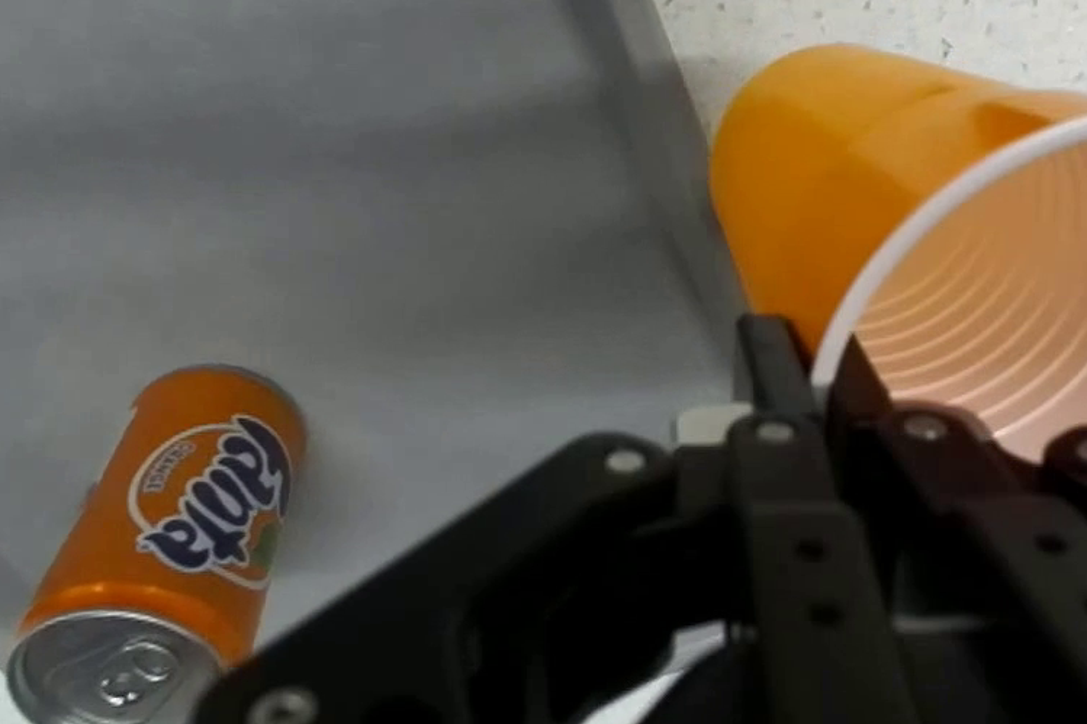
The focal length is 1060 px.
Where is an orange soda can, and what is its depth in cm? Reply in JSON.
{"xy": [163, 553], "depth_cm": 27.0}
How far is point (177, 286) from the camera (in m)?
0.328
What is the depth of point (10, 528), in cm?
37.0
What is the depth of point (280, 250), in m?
0.324
